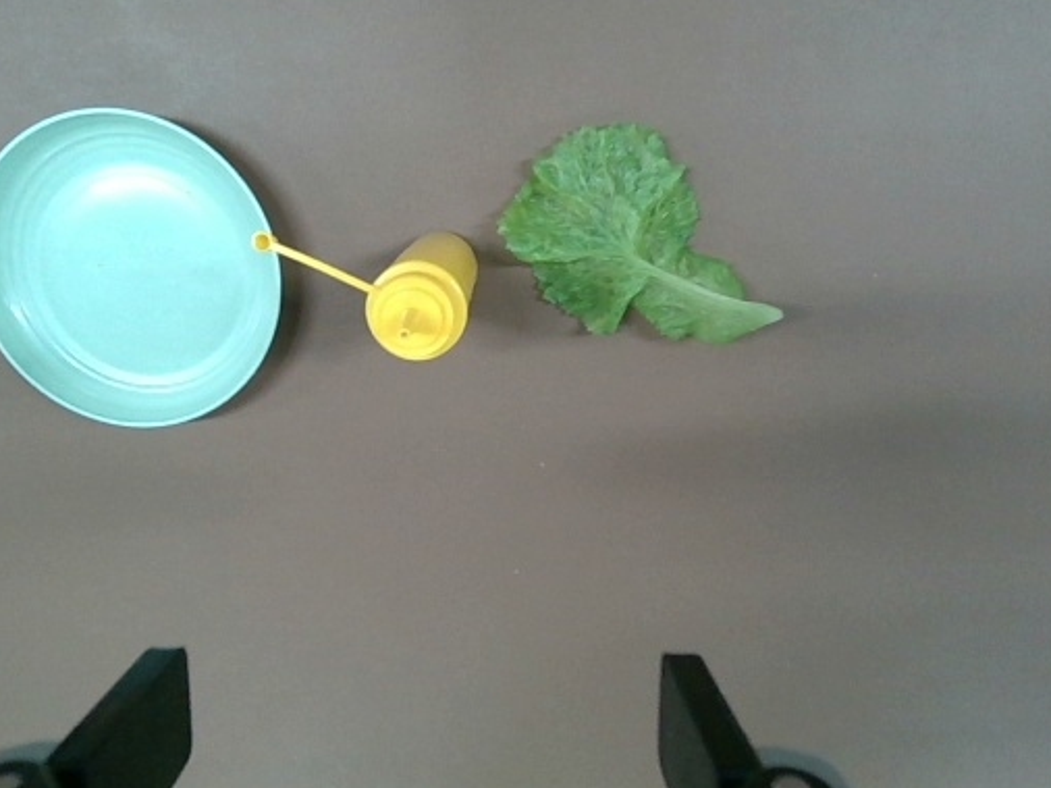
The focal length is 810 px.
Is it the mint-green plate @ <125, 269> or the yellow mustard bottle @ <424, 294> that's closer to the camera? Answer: yellow mustard bottle
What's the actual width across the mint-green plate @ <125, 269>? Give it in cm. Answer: 19.7
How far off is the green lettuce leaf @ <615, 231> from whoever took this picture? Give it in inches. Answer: 18.9
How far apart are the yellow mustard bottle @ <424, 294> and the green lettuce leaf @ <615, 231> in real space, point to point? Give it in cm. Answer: 16.3
